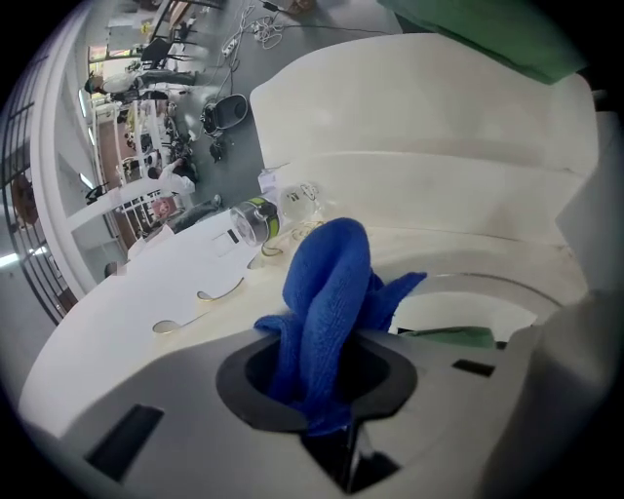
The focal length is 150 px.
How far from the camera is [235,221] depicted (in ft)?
0.561

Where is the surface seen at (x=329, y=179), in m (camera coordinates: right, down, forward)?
(0.032, -0.132, 0.267)

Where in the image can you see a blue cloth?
(327, 282)

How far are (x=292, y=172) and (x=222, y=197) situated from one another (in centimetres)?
193.5

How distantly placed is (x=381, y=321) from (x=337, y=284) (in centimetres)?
4.6

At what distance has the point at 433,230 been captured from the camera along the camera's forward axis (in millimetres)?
202

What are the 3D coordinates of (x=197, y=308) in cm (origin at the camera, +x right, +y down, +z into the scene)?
(-12.1, 6.4, 12.5)

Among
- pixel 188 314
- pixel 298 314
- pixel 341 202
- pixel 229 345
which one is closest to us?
pixel 229 345

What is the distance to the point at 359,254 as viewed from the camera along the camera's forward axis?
96mm

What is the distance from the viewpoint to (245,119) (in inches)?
43.33

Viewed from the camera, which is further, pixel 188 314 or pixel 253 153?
pixel 253 153

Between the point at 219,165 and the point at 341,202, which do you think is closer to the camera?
the point at 341,202

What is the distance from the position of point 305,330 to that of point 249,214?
5.32 inches

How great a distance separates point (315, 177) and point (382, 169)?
12.9cm

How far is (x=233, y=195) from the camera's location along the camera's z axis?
1.622 metres

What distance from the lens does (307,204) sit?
9.17 inches

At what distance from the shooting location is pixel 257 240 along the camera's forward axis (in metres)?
0.174

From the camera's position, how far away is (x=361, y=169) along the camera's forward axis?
0.757 ft
